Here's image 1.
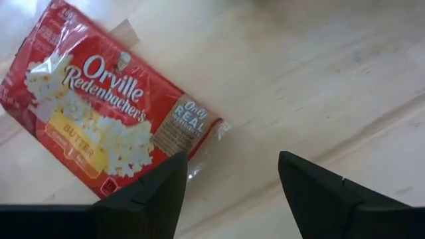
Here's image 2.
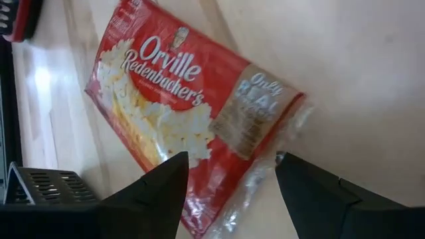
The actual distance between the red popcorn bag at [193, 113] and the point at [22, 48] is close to 41.2 centimeters.
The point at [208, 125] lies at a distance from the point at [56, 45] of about 28.6 centimeters.
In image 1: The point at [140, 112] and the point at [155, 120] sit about 1.3 centimeters from each other.
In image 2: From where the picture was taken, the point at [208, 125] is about 11.2 centimeters away.
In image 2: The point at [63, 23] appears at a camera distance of 26.9 centimeters.
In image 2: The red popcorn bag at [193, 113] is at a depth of 11.7 centimeters.
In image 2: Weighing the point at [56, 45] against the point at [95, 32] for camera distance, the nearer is the point at [95, 32].
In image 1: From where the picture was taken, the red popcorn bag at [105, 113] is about 15.4 centimeters away.
